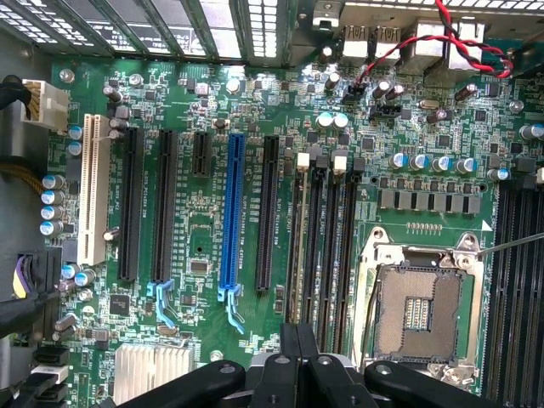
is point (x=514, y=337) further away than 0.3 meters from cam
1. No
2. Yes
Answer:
1
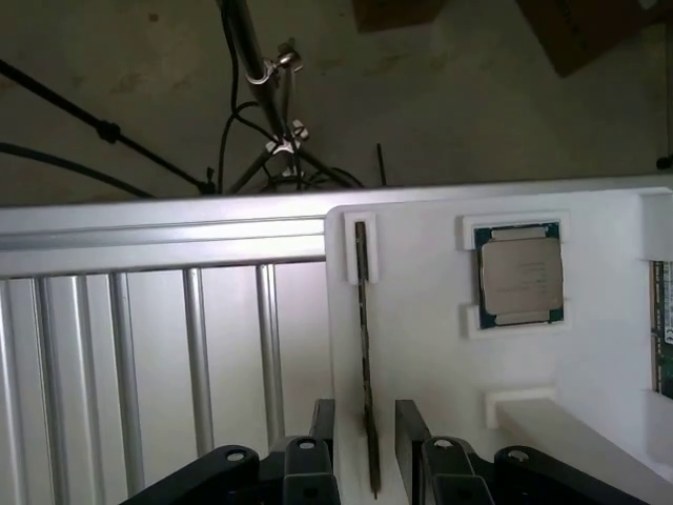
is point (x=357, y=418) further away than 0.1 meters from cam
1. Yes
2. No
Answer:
1
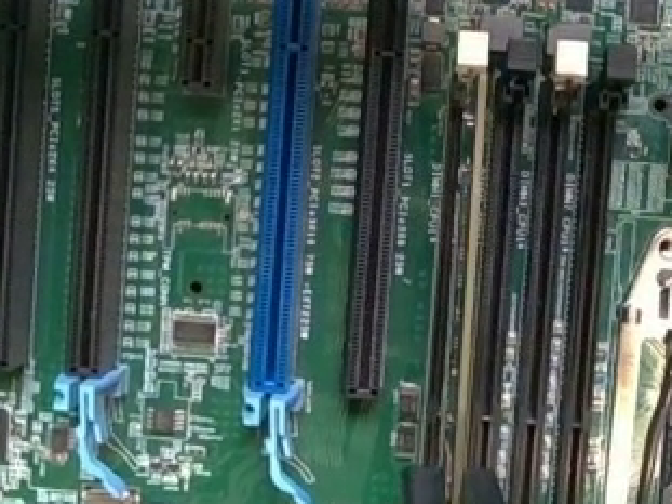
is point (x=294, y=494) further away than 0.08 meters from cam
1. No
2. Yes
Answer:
2
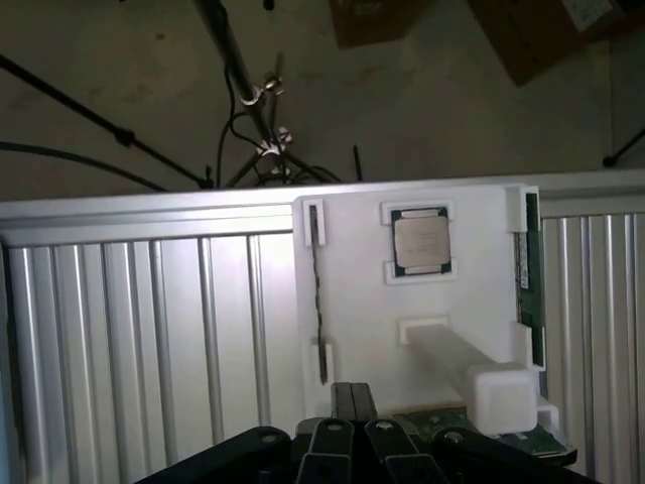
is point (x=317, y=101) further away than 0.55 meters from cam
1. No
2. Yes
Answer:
2
